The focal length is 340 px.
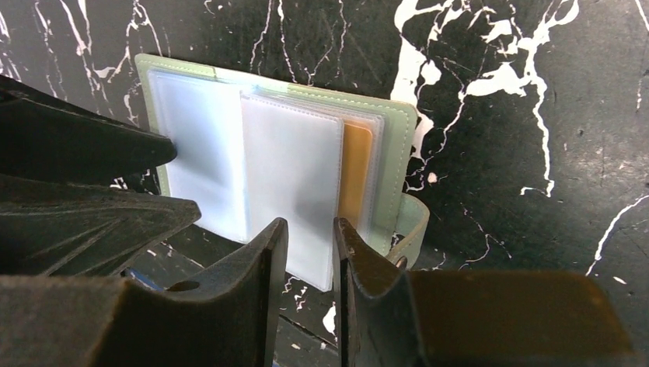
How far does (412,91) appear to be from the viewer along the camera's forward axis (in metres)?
0.13

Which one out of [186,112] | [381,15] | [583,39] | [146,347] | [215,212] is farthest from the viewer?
[215,212]

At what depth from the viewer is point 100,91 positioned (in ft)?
0.73

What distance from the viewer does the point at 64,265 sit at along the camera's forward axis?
0.13 m

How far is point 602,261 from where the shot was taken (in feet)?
0.42

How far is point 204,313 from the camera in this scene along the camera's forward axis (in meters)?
0.05

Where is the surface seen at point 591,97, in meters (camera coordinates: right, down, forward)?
(0.086, -0.028, 0.108)

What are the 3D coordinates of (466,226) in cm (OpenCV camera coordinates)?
(6.2, 1.9, 14.6)

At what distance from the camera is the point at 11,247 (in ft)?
0.40

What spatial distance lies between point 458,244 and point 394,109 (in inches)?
2.68

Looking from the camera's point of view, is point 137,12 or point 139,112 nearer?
point 137,12

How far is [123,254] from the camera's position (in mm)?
151

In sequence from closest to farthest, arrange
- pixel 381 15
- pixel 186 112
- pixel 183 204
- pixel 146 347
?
pixel 146 347
pixel 381 15
pixel 183 204
pixel 186 112

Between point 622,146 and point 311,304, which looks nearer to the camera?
point 622,146

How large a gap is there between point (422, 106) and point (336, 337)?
163 millimetres

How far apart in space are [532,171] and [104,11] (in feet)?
0.76

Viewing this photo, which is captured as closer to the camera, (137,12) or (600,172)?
(600,172)

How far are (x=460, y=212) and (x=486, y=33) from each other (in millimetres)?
71

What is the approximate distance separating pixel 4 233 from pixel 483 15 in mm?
181

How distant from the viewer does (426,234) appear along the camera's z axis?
157mm

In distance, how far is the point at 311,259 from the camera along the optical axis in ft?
0.63

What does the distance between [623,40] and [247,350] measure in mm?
135

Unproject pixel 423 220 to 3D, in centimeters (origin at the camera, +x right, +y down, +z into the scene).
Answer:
(4.3, 1.6, 14.6)
